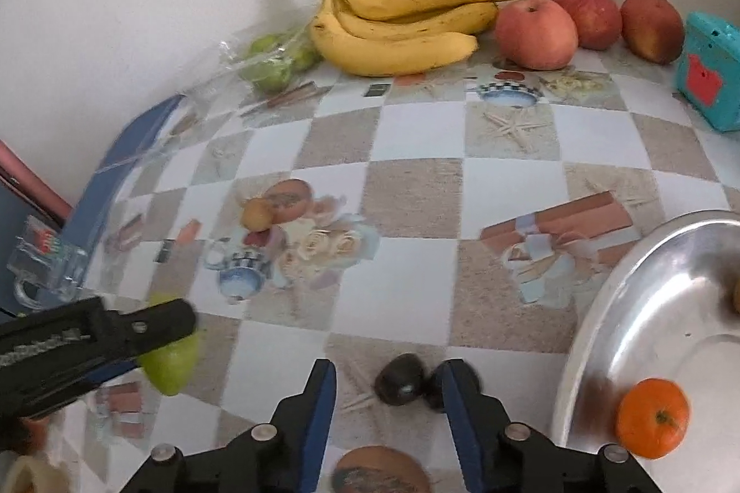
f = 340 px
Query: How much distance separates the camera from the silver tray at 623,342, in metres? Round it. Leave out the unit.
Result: 0.13
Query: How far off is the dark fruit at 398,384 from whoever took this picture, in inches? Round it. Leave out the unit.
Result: 6
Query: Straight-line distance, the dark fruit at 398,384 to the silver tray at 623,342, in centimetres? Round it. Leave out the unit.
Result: 11
